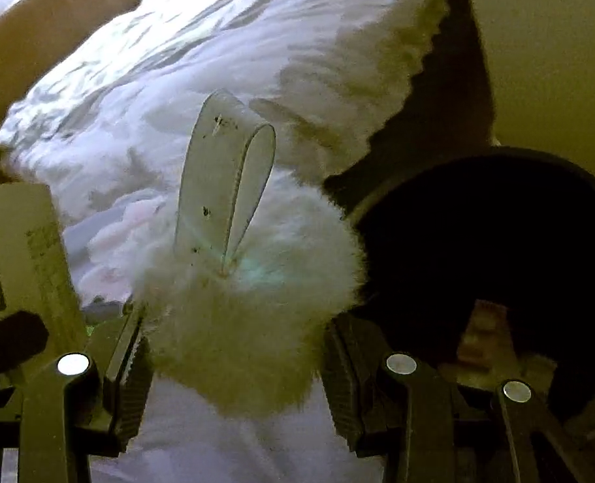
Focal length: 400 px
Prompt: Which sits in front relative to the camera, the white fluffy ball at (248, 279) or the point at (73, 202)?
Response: white fluffy ball at (248, 279)

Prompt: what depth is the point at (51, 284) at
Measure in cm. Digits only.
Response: 14.0

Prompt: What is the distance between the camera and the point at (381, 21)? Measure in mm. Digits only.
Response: 680

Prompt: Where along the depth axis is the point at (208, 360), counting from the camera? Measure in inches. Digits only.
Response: 3.8

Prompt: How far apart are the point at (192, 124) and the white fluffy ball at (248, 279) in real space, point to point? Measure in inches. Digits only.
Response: 23.3

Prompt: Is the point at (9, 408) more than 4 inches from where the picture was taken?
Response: no

